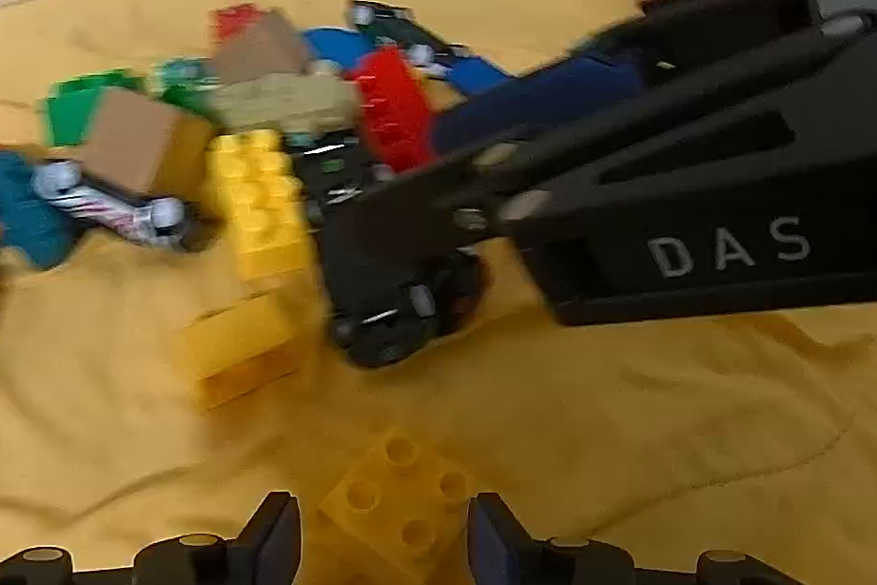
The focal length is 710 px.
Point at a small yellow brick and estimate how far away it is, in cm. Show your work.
Location: (243, 345)
Endpoints: (182, 371), (292, 325)
Apparent span = √((292 - 182)² + (371 - 325)²) = 119 px
True span ≈ 3.4 cm
Distance from the camera = focal length × true span / apparent span = 710 × 3.4 / 119 = 20.3 cm
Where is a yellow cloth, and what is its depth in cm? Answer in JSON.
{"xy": [846, 448], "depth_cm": 20.8}
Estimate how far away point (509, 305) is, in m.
0.226
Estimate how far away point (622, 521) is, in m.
0.185
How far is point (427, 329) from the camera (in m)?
0.205
